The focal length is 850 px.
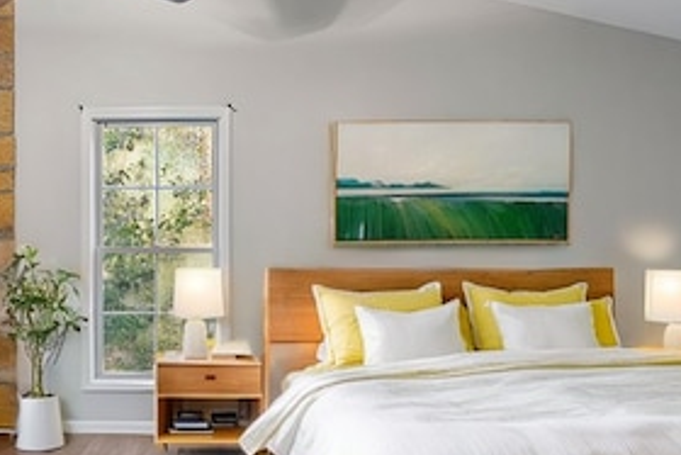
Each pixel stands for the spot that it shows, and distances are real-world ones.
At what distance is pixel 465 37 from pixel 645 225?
1620 millimetres

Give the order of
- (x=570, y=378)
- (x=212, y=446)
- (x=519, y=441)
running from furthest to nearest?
(x=212, y=446), (x=570, y=378), (x=519, y=441)

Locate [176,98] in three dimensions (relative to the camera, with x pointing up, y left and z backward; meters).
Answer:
(0.81, 1.04, -5.28)

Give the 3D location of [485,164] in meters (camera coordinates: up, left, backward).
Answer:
(0.39, -0.86, -5.57)

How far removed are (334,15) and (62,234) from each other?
2.21 metres

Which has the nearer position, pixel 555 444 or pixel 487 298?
pixel 555 444

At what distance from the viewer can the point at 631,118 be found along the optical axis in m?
5.76

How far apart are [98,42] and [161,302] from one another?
1705 millimetres

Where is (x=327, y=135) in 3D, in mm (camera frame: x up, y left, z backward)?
(577, 105, -5433)

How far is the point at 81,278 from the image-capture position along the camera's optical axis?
5213 mm

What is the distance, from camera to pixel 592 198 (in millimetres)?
5699

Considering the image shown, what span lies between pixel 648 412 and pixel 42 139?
379 centimetres

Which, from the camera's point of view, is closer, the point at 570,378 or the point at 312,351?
the point at 570,378

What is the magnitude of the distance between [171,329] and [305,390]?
1.89 metres

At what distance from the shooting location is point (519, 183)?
18.4 ft

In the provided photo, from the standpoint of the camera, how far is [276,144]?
5.38 m

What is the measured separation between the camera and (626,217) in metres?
5.73

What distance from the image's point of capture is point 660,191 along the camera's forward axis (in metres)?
5.78

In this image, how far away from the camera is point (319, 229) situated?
5.40 metres

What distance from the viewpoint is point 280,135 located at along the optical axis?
5385 mm

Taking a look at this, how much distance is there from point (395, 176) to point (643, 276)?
1668 millimetres

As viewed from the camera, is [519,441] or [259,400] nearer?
[519,441]

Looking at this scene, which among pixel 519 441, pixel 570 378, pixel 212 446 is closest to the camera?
pixel 519 441
